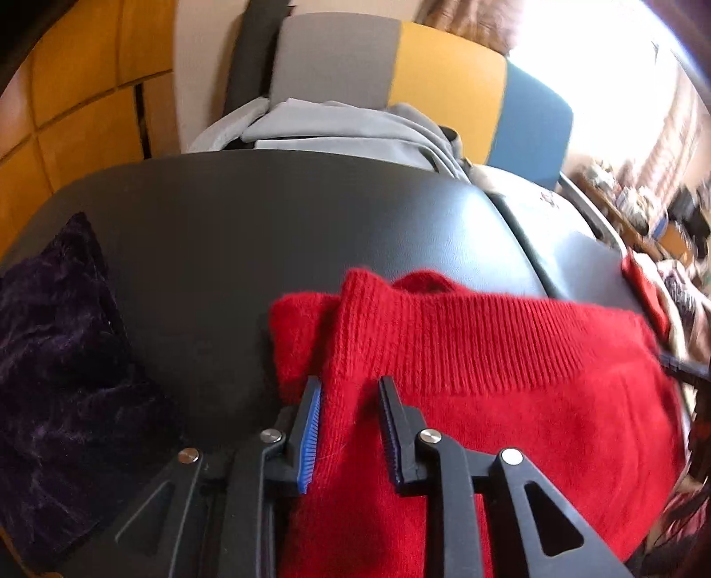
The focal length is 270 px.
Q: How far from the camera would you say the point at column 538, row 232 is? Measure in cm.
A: 32.4 centimetres
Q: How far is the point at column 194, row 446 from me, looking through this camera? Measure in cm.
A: 11.7 centimetres
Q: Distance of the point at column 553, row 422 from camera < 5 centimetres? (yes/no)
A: no
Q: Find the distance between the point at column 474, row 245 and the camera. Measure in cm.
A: 26.3 centimetres
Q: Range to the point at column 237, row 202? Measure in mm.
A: 252 millimetres
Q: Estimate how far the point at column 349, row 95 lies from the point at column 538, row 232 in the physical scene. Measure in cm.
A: 68.8 centimetres
